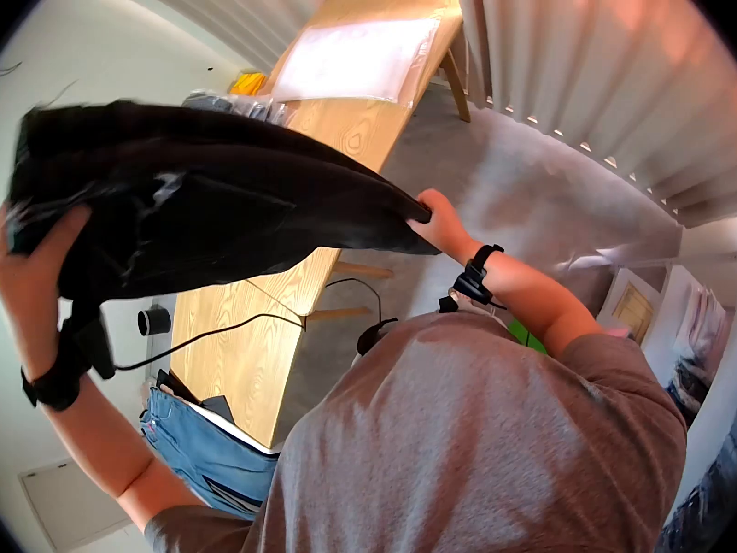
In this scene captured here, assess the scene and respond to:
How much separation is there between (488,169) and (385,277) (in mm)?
759

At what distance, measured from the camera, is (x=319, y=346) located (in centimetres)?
150.5

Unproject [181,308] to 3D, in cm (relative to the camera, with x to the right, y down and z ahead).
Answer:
(-72.7, 11.6, 92.1)

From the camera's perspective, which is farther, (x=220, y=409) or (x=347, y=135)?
(x=220, y=409)

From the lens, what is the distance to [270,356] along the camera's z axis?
769mm

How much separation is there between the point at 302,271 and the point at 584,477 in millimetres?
704

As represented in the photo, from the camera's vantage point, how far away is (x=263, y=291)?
776mm

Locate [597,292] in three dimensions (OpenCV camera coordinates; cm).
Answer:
(99.5, 5.7, 93.0)

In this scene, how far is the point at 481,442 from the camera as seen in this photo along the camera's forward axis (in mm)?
151

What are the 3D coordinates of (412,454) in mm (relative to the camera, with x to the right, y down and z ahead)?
(31, 122, 165)

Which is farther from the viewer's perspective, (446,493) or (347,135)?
(347,135)

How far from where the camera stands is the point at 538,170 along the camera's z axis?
1168 mm

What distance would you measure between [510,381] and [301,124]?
799 millimetres

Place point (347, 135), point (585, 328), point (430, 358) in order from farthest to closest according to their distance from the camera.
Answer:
point (347, 135), point (585, 328), point (430, 358)

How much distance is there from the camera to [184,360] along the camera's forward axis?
3.041ft

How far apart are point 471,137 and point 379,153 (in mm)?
849

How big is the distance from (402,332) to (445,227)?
0.617 feet

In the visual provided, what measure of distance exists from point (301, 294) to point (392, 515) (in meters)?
0.64

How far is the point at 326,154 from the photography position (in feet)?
0.68

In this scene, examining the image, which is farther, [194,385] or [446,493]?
[194,385]

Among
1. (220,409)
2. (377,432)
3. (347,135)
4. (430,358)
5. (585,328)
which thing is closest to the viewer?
(377,432)

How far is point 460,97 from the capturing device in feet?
3.56

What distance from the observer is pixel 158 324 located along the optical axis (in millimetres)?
1943
